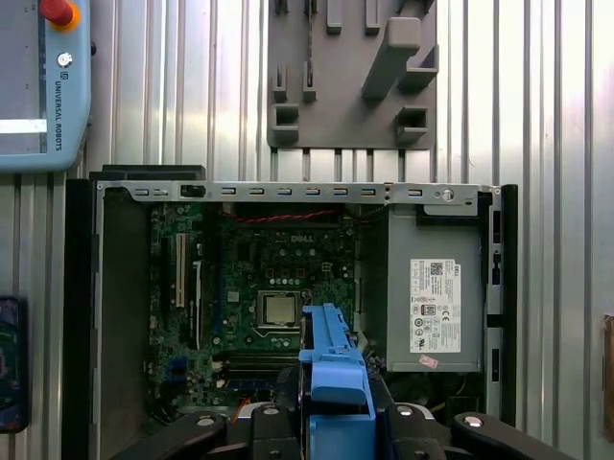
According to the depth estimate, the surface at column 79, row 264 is 30 centimeters from the camera.
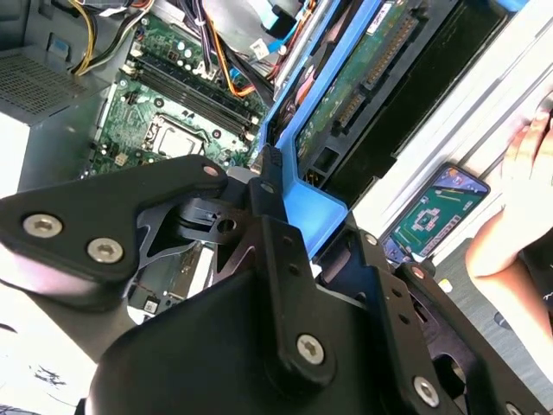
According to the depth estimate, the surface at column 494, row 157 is 44 centimeters from the camera.
